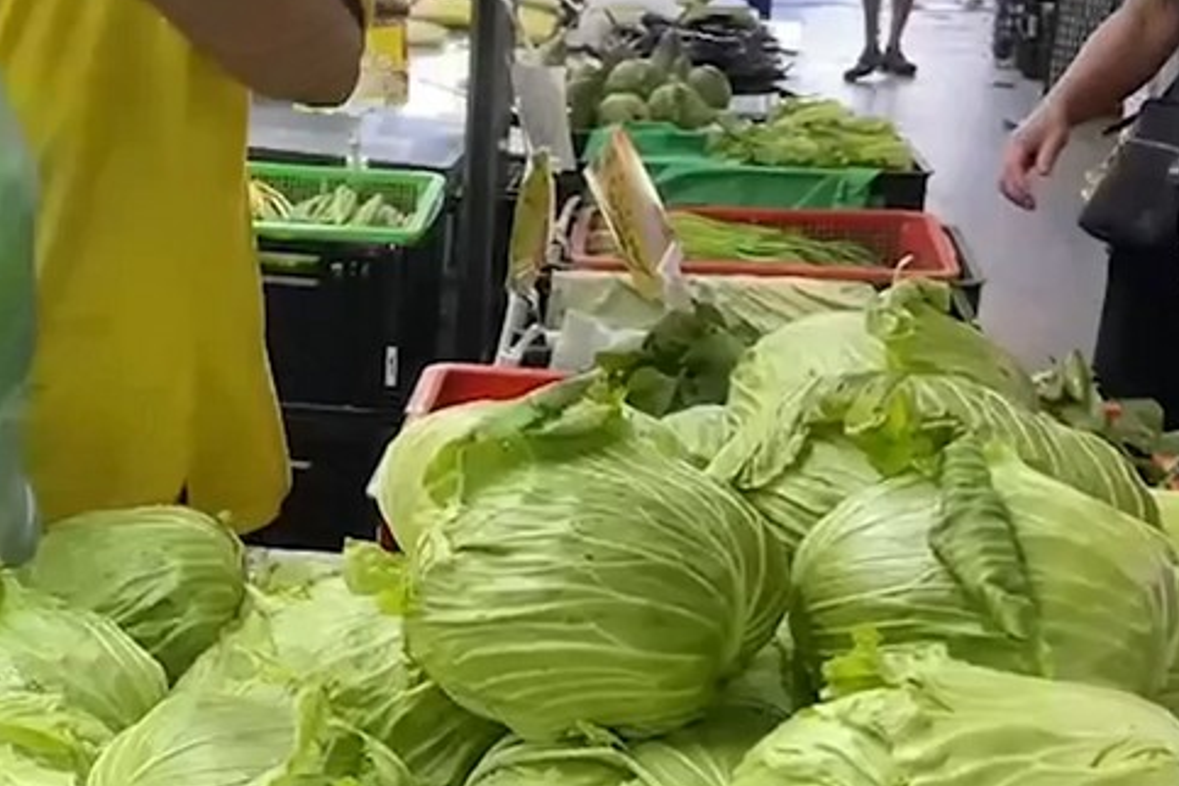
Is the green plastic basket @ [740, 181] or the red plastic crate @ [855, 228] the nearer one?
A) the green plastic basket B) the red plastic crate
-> B
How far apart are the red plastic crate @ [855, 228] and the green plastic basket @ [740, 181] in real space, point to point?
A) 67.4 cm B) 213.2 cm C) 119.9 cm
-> A
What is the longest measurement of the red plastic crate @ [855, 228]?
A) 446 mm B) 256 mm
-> A
